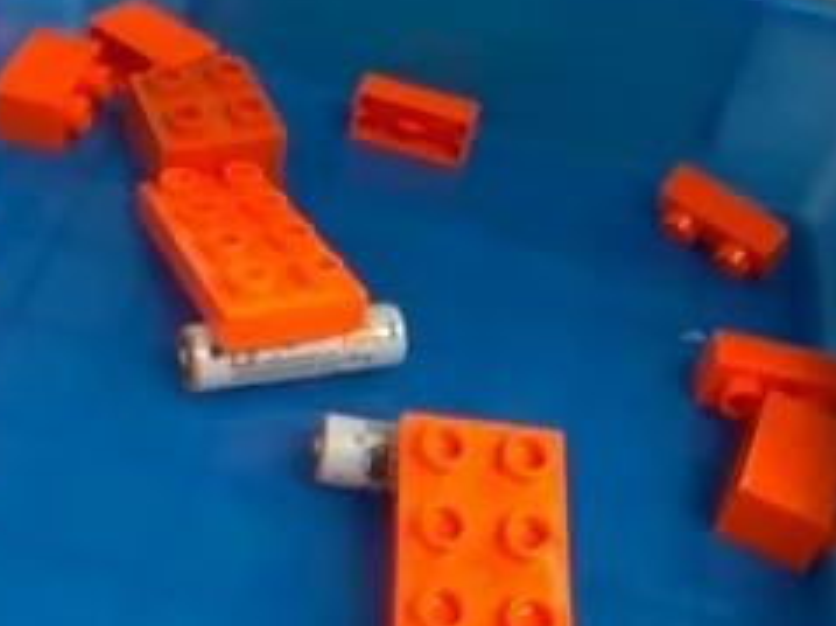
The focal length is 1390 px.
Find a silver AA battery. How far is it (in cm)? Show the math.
Position in the image: (376, 347)
Endpoints: (179, 359), (406, 337)
Apparent size = √((406 − 179)² + (359 − 337)²) = 228 px
Physical size ≈ 4.8 cm
Depth = focal length × physical size ÷ apparent size = 1390 × 4.8 ÷ 228 = 29.3 cm
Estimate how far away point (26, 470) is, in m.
0.261
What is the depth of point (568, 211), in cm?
34.8
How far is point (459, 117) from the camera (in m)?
0.352
